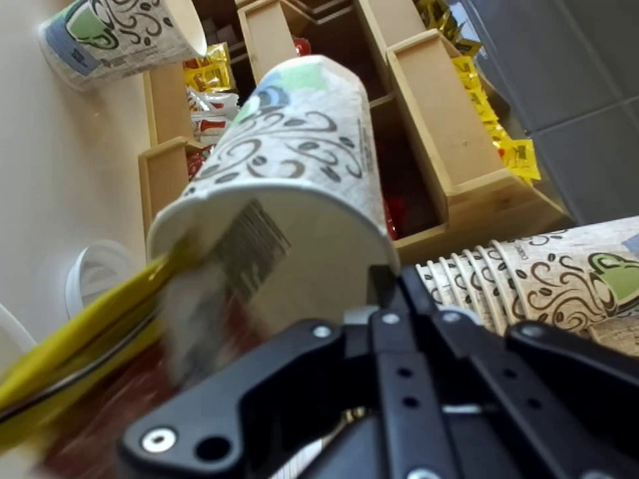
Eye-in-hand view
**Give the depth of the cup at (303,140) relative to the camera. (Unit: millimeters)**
165 millimeters or so.

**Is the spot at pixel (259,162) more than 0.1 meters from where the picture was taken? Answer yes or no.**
Yes.

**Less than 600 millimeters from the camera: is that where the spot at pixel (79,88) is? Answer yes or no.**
Yes.

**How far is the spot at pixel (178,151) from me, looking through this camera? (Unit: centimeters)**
Approximately 48 centimeters.

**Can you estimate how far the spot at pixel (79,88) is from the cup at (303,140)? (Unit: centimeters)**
33 centimeters or so.

